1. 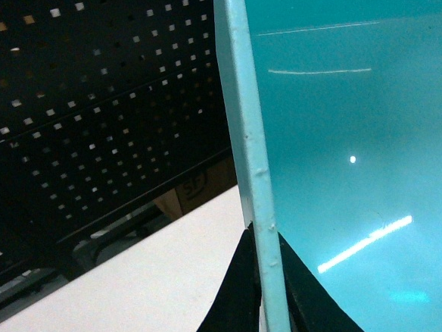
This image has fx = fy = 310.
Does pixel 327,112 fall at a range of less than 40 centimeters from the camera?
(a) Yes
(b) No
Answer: (a)
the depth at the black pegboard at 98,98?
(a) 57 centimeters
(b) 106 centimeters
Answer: (a)
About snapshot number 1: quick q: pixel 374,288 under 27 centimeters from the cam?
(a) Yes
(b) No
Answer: (a)
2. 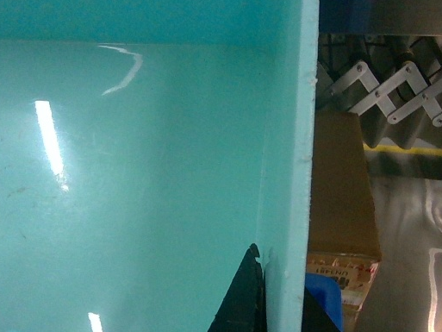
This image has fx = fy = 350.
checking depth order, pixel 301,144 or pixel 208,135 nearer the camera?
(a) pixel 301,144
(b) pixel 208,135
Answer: (a)
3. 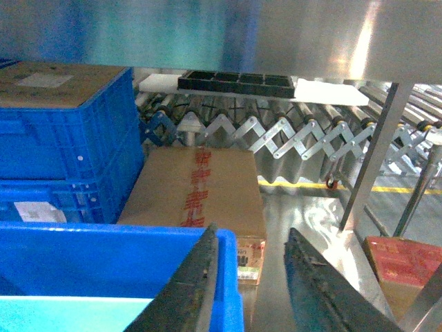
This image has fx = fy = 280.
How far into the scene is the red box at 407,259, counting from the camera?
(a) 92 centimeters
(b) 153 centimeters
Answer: (a)
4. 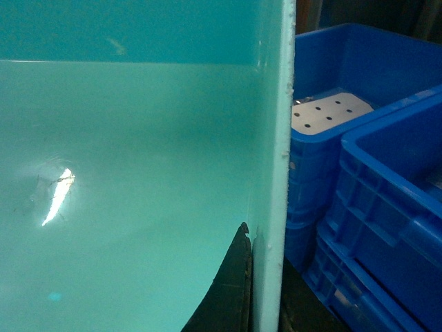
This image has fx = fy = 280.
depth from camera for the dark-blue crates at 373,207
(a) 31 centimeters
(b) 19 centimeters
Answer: (a)
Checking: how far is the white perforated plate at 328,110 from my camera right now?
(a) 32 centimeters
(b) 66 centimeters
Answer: (b)
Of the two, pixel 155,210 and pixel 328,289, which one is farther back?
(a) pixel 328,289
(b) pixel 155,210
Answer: (a)
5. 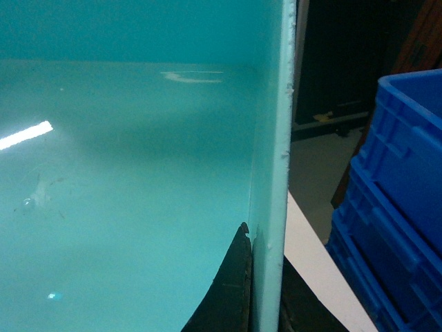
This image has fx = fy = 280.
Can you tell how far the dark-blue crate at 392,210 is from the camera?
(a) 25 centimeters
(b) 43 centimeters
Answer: (b)
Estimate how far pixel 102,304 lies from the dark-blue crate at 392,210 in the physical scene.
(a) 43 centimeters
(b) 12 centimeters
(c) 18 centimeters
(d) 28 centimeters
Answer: (a)
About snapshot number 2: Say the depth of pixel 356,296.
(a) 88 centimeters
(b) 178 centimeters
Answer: (a)
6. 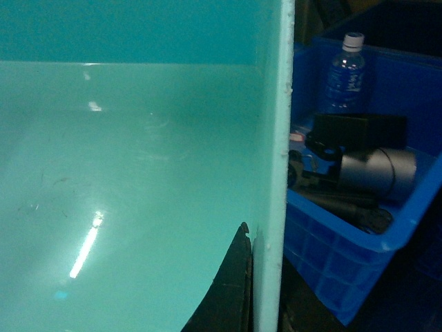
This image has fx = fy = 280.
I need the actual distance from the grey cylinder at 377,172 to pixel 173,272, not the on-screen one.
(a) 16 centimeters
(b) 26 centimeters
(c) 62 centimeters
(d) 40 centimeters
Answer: (d)
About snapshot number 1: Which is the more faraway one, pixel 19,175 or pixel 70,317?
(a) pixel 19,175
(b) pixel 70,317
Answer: (a)
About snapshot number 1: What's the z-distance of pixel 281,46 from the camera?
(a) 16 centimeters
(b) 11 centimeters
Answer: (a)
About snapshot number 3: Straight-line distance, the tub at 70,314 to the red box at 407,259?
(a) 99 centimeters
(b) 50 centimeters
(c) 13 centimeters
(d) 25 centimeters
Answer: (a)
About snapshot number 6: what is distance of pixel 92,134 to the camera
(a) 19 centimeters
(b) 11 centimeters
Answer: (a)
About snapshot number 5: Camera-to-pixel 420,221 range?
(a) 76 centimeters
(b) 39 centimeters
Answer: (b)
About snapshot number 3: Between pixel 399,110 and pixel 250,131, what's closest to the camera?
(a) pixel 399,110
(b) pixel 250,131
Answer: (a)
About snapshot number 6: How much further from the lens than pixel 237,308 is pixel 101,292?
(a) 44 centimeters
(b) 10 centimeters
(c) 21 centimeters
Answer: (b)
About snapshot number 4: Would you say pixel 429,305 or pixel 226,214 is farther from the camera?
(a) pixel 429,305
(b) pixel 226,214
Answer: (a)
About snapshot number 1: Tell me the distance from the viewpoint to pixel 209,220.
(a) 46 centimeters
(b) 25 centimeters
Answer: (a)
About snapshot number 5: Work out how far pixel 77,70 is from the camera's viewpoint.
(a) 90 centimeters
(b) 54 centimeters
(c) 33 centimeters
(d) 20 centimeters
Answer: (d)
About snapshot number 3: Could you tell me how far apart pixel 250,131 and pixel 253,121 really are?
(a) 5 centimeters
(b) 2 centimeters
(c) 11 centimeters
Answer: (a)
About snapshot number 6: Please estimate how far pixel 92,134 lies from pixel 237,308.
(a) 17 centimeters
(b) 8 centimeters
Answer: (a)
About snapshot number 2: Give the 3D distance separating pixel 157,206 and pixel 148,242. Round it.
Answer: 2 centimeters
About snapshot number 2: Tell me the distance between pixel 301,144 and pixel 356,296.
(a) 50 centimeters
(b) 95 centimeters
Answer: (b)
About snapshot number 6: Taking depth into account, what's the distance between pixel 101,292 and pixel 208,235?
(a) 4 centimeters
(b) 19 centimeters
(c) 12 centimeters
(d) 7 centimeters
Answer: (d)
